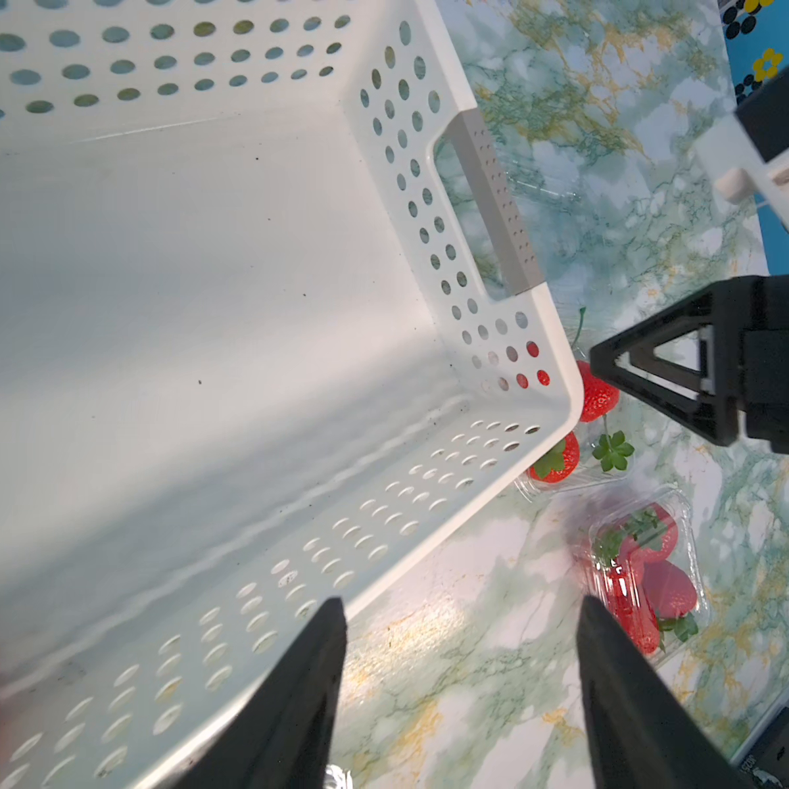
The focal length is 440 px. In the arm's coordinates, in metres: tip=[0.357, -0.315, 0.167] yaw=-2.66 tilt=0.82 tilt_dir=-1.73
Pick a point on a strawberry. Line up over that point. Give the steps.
Strawberry: pixel (561, 461)
Going straight down, the gripper lands at: (290, 523)
Error right in the picture ≈ 0.159 m
Error up in the picture ≈ 0.026 m
Picture right, in the arm's axes = (cos(yaw), sin(yaw)) = (cos(-2.66), sin(-2.66)) = (-0.886, -0.463)
Picture up, in the arm's axes = (-sin(yaw), cos(yaw)) = (0.463, -0.886)
Move = error right × picture right + error up × picture up = 0.159 × (-0.886, -0.463) + 0.026 × (0.463, -0.886) = (-0.129, -0.097) m
New position = tip + move = (0.357, -0.315) + (-0.129, -0.097) = (0.228, -0.412) m
Length of the move = √((-0.129)² + (-0.097)²) = 0.161 m
Lined up to begin with (within 0.02 m)? 0.161 ≥ 0.02, so no
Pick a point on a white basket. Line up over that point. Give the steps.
White basket: pixel (163, 401)
Going straight down, the gripper lands at: (290, 523)
Error right in the picture ≈ -0.057 m
Error up in the picture ≈ 0.055 m
Picture right, in the arm's axes = (cos(yaw), sin(yaw)) = (cos(-2.66), sin(-2.66)) = (-0.886, -0.463)
Picture up, in the arm's axes = (-sin(yaw), cos(yaw)) = (0.463, -0.886)
Move = error right × picture right + error up × picture up = -0.057 × (-0.886, -0.463) + 0.055 × (0.463, -0.886) = (0.076, -0.022) m
New position = tip + move = (0.357, -0.315) + (0.076, -0.022) = (0.433, -0.337) m
Length of the move = √(0.076² + (-0.022)²) = 0.079 m
Lined up to begin with (within 0.02 m)? 0.079 ≥ 0.02, so no
